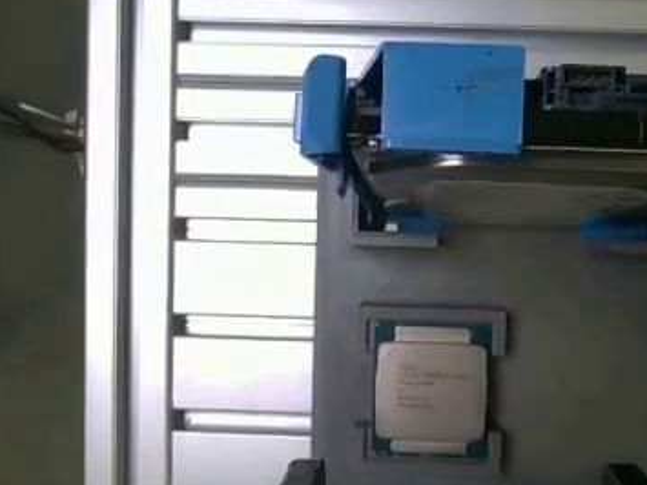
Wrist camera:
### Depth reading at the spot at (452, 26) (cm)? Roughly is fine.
29cm

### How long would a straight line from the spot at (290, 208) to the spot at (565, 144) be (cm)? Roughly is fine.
18cm

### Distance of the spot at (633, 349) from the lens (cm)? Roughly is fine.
27cm

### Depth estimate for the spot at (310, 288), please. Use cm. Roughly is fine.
30cm

